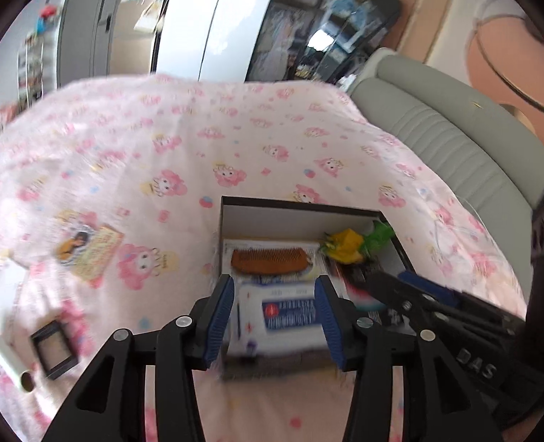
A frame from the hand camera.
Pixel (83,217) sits 29.6 cm from the camera.
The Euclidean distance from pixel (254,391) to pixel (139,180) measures 44.1 cm.
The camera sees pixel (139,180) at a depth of 40.0 cm.
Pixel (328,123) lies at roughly 77.9 cm from the camera.
